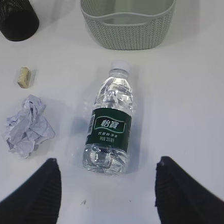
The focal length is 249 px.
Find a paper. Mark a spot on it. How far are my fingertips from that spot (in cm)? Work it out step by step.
Where the fingertips would meet: at (106, 164), depth ≈ 12.1 cm
Paper: at (27, 127), depth ≈ 37.0 cm
Forward = object depth − fingertip depth = 37.0 − 12.1 = 24.9 cm
Right of the fingertips ≈ -12.0 cm
Down from the fingertips ≈ -0.3 cm
Straight-line distance = √(forward² + right² + down²) = √(24.9² + (-12.0)² + (-0.3)²) = 27.6 cm
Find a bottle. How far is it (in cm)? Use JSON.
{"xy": [110, 124], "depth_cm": 33.9}
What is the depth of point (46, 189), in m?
0.09
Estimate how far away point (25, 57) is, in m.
0.49
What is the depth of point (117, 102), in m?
0.36
